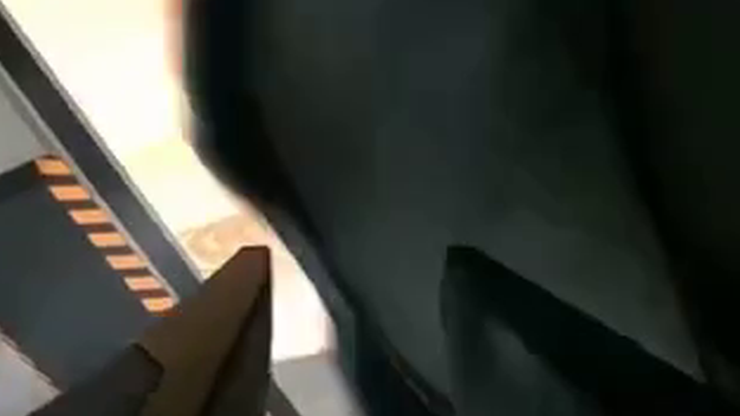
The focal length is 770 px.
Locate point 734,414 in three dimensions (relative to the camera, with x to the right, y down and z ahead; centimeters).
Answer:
(2.9, 1.6, 6.7)

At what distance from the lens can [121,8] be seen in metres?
0.27

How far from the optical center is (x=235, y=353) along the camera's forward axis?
0.246 ft

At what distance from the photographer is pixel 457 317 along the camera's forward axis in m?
0.10

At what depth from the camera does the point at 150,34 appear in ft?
0.90

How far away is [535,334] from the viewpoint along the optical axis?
0.08 meters

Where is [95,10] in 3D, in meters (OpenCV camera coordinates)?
(-0.103, -0.074, 0.271)

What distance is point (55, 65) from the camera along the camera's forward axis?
0.28 m

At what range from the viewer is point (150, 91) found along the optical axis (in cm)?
28.9

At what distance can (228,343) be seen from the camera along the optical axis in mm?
74

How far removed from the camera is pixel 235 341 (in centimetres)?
7.5
